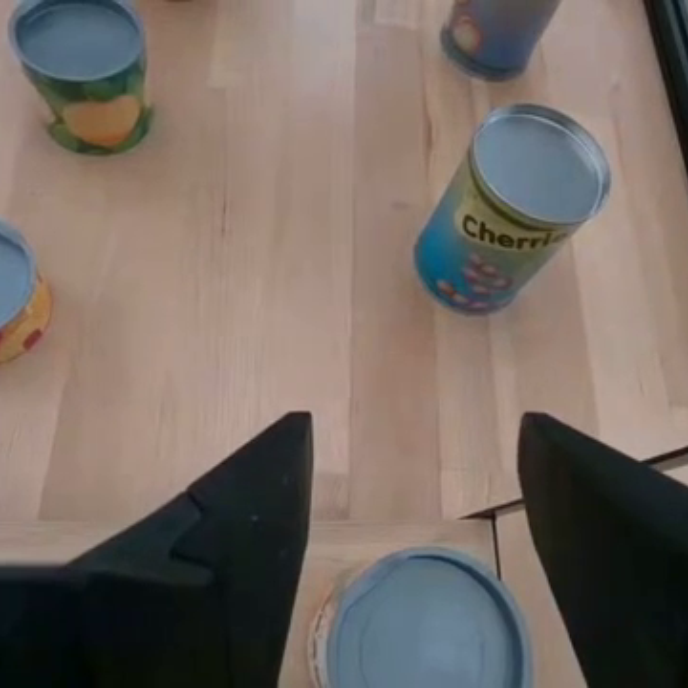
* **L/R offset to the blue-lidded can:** 0.008 m right.
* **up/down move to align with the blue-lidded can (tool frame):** 0.093 m down.
